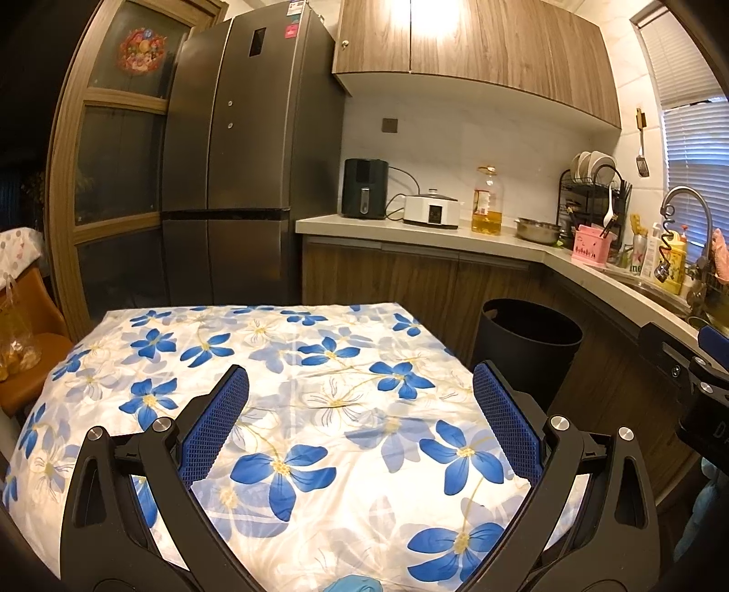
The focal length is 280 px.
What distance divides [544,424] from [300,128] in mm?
1120

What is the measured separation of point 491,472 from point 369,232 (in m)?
0.881

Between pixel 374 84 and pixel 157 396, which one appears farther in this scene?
pixel 374 84

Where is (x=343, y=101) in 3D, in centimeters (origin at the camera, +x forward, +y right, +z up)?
(130.3, -10.0, 105.8)

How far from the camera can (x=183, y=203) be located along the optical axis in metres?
0.997

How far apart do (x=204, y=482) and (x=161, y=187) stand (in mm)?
1339

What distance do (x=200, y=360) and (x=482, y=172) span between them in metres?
1.349

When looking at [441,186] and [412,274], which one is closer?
[412,274]

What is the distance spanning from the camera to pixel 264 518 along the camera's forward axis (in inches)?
6.70

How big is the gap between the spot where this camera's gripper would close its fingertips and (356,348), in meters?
0.343

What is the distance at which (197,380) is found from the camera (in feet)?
1.075

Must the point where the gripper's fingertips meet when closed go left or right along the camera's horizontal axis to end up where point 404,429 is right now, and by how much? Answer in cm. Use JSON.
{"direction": "right", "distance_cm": 5.1}

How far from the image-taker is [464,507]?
199 mm

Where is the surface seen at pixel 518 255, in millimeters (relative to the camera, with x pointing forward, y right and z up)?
(906, 581, 126)

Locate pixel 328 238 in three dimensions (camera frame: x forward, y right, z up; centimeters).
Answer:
(105.5, -12.6, 19.7)

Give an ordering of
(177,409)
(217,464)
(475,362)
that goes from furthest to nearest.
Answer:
(475,362)
(177,409)
(217,464)

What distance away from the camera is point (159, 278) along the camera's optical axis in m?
1.170

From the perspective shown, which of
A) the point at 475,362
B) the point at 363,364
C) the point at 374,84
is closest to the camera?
the point at 363,364

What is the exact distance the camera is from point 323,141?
116.2cm

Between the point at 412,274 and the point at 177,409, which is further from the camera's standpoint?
the point at 412,274

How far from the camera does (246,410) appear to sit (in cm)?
29.7

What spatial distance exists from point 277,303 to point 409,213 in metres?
0.702

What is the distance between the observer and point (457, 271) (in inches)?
39.07

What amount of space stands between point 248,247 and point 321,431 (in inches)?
34.12

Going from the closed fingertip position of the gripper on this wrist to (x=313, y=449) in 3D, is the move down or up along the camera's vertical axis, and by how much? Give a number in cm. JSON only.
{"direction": "down", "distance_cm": 13.5}

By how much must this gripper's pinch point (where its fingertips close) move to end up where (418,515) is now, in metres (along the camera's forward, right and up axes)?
(0.064, 0.054, -0.180)

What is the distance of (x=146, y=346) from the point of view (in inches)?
14.57
